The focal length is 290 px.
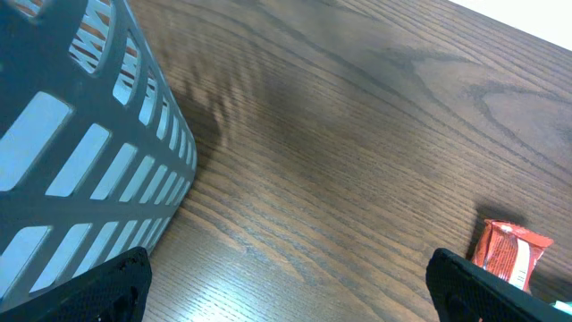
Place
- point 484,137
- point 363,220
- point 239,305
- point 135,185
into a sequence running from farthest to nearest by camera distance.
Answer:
point 484,137
point 363,220
point 239,305
point 135,185

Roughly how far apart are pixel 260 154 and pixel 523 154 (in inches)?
10.70

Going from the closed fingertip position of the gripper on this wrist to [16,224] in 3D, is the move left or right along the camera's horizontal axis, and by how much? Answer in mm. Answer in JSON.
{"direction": "left", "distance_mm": 83}

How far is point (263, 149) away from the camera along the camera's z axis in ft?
0.932

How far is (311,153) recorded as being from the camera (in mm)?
286

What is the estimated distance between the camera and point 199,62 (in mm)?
299

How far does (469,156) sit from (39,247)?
1.107 feet

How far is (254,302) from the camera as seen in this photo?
0.842 feet

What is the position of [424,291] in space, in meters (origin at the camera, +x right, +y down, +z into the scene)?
(0.128, 0.120, 0.267)

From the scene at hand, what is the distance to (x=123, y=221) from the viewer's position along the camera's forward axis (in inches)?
6.28

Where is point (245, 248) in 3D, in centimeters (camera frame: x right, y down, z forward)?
(-3.9, 7.9, 26.5)

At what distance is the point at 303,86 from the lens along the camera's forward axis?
0.301m

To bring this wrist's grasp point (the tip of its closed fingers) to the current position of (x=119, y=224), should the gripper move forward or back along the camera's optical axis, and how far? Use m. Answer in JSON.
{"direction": "forward", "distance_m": 0.061}

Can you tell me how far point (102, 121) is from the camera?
0.108 meters

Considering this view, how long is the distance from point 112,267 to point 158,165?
0.102 meters

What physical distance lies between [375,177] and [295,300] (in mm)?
137

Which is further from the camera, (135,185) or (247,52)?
(247,52)

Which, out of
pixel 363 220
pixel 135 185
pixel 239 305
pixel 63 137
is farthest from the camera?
pixel 363 220

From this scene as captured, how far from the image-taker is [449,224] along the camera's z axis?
0.280 m

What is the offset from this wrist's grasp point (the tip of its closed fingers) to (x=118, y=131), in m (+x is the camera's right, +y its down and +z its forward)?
(-0.070, -0.046, 0.025)

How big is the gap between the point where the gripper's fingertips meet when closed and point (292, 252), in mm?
179

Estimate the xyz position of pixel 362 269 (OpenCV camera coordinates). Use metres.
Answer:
(0.069, 0.100, 0.268)

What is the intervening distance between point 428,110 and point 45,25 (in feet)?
1.023

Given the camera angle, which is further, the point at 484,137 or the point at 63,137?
the point at 484,137

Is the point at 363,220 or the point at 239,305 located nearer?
the point at 239,305

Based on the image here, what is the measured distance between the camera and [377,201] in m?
0.281

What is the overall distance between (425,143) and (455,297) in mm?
241
